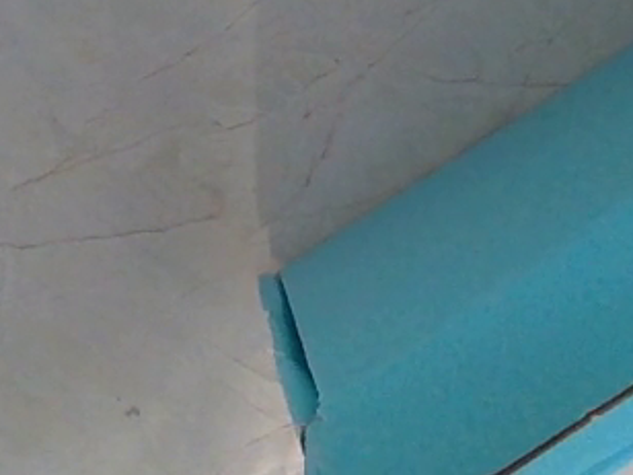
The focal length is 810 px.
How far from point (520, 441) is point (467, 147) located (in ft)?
0.478

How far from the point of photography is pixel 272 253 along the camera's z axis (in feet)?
0.761

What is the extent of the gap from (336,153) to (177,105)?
0.046 meters

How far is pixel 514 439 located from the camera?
100 millimetres

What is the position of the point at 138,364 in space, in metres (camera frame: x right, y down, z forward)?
(-0.051, 0.037, 0.233)

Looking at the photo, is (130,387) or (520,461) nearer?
(520,461)

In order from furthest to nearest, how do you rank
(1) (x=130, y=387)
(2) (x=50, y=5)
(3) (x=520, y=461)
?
(1) (x=130, y=387) → (2) (x=50, y=5) → (3) (x=520, y=461)

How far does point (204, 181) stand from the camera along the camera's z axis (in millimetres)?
226

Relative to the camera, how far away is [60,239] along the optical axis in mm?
224

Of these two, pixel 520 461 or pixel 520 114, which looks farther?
pixel 520 114

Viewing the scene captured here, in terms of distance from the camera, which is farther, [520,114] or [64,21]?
[520,114]

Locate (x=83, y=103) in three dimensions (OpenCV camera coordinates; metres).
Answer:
(-0.062, -0.036, 0.218)

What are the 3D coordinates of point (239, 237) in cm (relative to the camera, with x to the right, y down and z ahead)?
(-2.2, 0.0, 23.0)

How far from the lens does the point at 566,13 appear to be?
0.231 m

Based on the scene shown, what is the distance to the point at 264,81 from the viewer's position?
0.223m

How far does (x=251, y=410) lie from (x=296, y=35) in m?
0.109

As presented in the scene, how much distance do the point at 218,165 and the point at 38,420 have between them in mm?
90

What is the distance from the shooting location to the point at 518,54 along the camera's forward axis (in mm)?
231

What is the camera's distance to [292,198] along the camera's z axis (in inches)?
9.06

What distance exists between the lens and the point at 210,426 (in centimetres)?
23.9

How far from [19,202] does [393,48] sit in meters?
0.111

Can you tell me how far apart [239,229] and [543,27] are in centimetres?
10.4

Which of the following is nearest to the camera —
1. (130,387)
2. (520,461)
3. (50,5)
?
(520,461)
